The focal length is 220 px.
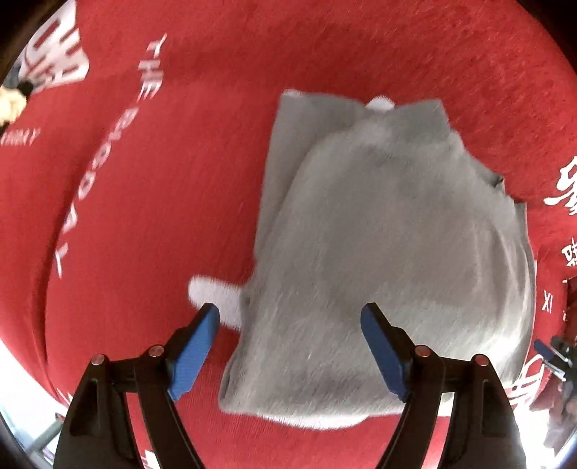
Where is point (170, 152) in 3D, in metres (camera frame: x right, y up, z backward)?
(-0.119, 0.093, -0.188)

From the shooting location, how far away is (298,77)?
0.201 metres

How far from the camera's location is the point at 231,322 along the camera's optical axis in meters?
0.171

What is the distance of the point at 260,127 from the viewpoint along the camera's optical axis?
20.2 cm

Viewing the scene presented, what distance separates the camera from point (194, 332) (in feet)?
0.283

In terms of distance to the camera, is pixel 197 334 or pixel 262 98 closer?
pixel 197 334

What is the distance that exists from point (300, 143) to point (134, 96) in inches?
9.80

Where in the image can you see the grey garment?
(390,253)

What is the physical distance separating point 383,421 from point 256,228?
0.250 metres

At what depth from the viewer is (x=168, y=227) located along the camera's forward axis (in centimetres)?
17.6

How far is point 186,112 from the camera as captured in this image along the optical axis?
19.8 centimetres

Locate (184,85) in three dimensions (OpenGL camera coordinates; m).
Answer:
(-0.131, 0.199, -0.204)

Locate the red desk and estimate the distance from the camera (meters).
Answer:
(180, 180), 0.182 meters

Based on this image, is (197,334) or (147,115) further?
(147,115)

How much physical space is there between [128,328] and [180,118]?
224 mm

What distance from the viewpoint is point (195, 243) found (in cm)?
17.6

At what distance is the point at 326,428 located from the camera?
0.547 ft

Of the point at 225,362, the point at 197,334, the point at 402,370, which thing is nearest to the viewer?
the point at 402,370

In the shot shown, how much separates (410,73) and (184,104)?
0.271 meters
